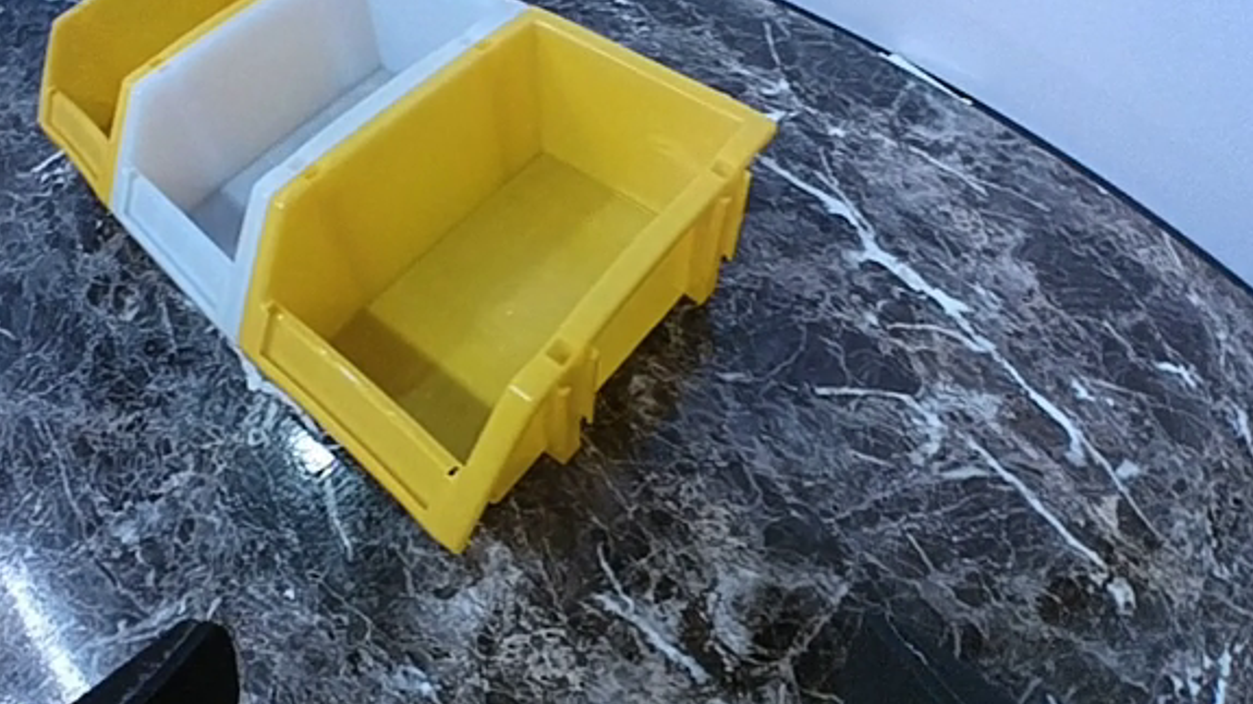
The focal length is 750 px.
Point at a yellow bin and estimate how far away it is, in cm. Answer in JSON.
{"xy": [467, 264], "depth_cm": 32.1}
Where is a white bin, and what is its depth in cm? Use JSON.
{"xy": [288, 75], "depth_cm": 35.8}
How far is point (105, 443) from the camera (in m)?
0.28
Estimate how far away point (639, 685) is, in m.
0.22
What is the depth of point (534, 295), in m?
0.31
